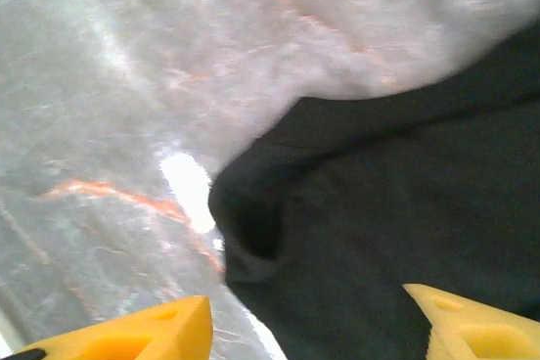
Input: Is the large black cloth t-shirt at (460, 182) positioned to the left or right of the gripper in this frame?
Output: right
Input: How far away along the pointing direction is the large black cloth t-shirt at (460, 182) from the gripper fingertips? [m]
Output: approximately 0.085 m
